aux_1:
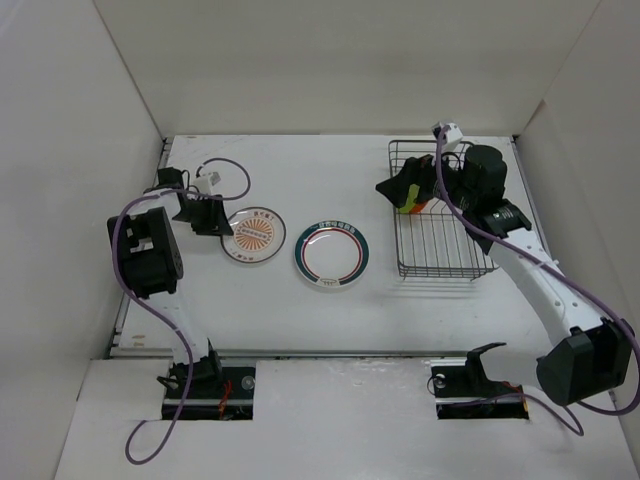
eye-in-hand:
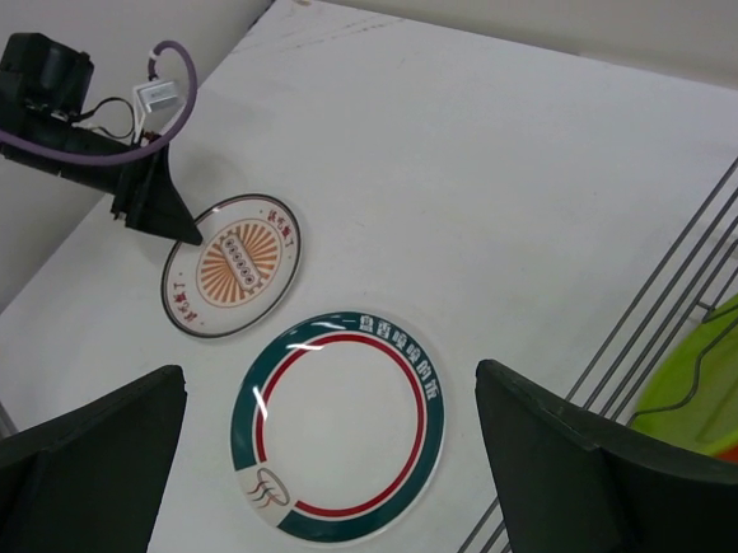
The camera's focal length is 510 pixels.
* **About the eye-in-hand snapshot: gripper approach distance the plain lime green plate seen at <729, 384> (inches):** 2.6
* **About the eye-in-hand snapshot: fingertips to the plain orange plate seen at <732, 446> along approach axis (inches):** 0.8
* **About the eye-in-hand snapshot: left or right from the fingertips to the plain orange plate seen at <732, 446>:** right
